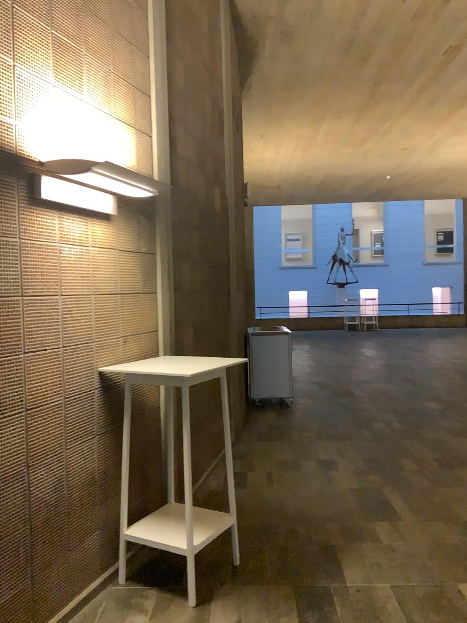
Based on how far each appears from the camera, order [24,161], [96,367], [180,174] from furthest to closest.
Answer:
[180,174] → [96,367] → [24,161]

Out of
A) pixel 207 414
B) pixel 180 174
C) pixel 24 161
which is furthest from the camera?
pixel 207 414

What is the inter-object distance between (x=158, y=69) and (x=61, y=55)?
1021mm

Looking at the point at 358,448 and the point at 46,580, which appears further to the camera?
the point at 358,448

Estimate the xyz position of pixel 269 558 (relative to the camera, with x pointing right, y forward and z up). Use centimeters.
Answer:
(21, 308, -143)

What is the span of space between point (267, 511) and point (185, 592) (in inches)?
44.6

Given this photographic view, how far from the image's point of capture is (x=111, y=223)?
2966mm

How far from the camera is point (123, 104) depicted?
3082 millimetres

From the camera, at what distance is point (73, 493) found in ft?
8.70

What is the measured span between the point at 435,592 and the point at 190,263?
2773 mm

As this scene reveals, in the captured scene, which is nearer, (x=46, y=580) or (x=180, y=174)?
(x=46, y=580)

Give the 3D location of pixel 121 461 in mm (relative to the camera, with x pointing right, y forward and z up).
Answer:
(-622, 2928, -829)

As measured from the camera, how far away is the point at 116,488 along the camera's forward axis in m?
3.00

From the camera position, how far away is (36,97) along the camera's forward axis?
2.39 meters

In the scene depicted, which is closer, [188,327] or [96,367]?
[96,367]

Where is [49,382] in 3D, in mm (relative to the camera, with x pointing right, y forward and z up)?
(-864, 2475, -331)

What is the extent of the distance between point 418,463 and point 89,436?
3.05 m

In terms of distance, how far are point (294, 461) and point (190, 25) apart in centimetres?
379

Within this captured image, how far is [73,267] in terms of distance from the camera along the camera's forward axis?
8.71ft

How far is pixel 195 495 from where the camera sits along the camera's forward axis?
367 centimetres

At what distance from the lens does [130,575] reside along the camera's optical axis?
292 cm

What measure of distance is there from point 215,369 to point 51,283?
0.97 metres

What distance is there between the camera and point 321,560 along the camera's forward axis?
3030 millimetres
